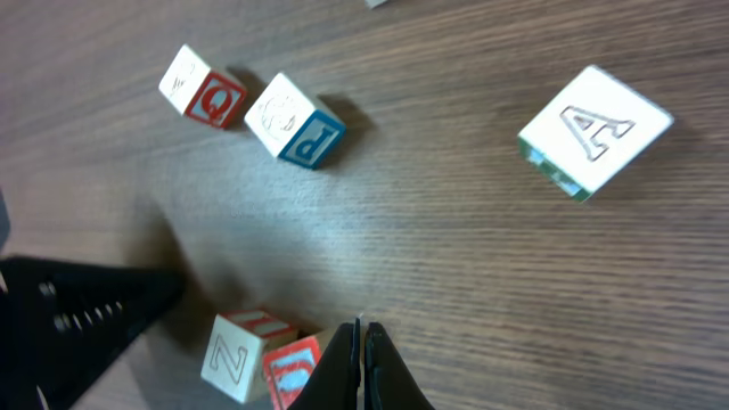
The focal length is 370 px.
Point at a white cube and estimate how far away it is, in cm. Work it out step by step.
Pixel: (203, 91)
Endpoints: (184, 115), (215, 70)
Size in the image = √((215 − 184)² + (115 − 70)²) = 55 px
Actual size ≈ 3.0 cm
Depth = focal length × actual size / size in the image = 370 × 3.0 / 55 = 20.2 cm
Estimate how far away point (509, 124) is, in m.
0.154
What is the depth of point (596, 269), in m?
0.135
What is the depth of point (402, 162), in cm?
17.2
